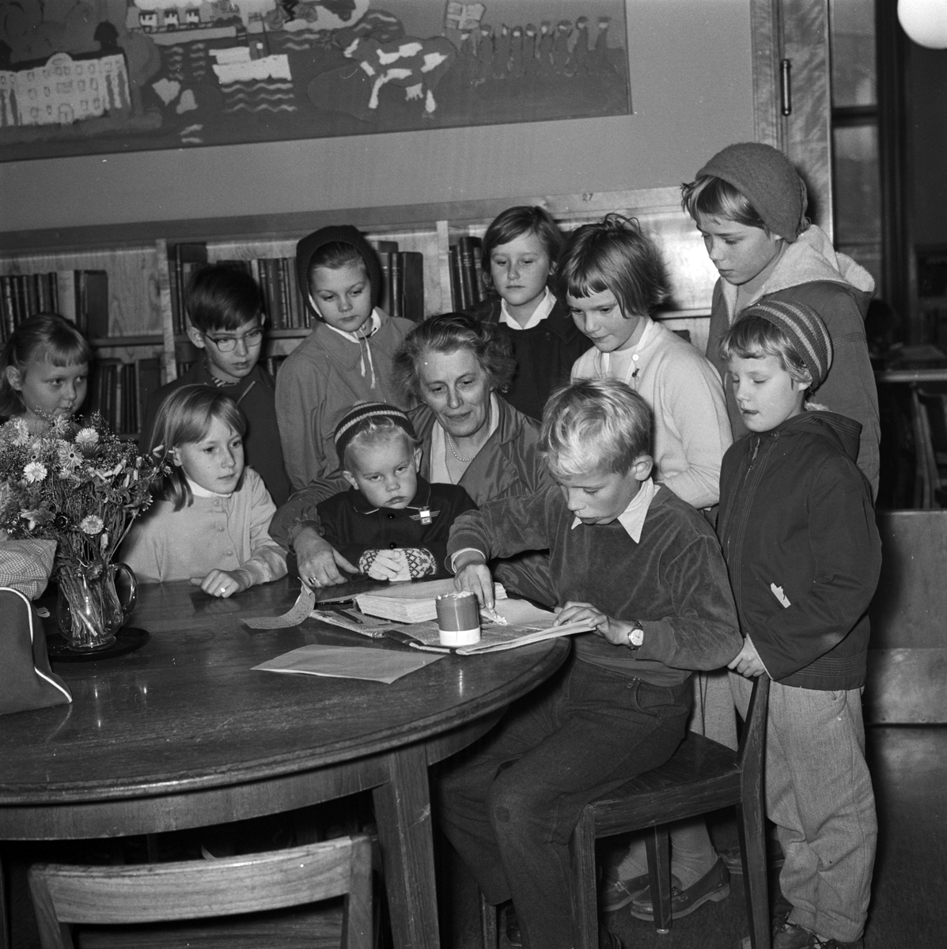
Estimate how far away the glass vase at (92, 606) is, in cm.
202.9
